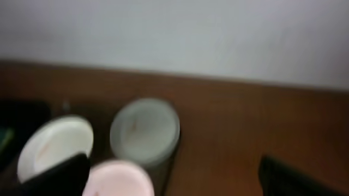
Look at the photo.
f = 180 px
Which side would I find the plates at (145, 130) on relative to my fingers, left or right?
left
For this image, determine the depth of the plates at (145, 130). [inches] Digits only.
19.3
